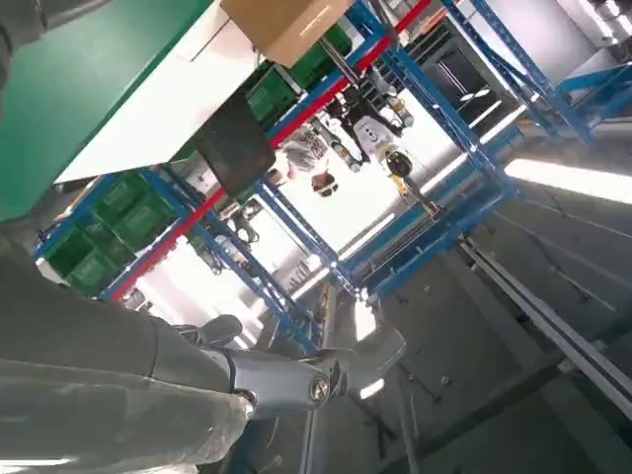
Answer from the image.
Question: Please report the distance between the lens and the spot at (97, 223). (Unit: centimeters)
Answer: That's 267.4 centimeters.

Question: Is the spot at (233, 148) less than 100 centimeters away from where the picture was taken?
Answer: No.

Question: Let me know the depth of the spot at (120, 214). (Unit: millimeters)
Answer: 2654 millimeters, roughly.

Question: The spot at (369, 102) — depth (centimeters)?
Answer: Roughly 352.1 centimeters.

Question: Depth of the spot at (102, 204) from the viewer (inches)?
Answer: About 103.4 inches.

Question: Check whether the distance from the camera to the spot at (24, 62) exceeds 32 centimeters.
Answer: Yes.

